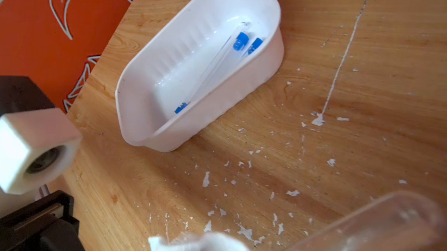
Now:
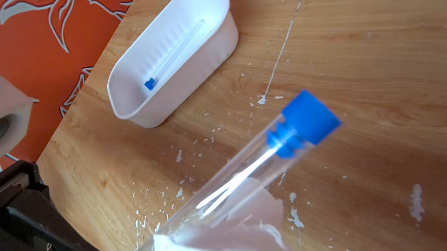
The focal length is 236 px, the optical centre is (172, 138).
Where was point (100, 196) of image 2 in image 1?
[110, 213]
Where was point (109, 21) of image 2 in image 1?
[117, 4]
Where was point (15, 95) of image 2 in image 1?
moved
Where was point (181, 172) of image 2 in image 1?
[210, 201]
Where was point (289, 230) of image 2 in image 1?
out of view
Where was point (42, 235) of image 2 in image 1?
moved
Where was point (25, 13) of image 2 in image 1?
out of view
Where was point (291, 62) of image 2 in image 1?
[360, 73]
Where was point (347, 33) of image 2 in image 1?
out of view
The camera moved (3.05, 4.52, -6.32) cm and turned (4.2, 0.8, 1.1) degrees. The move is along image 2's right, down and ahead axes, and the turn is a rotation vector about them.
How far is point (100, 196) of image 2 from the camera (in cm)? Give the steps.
Match in image 1: (110, 213)
Lens distortion: small, but non-square pixels can throw off triangulation
Estimated depth ≈ 44.6 cm
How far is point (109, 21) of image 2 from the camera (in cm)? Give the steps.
Match in image 1: (117, 4)
Lens distortion: small, but non-square pixels can throw off triangulation
Estimated depth ≈ 77.1 cm
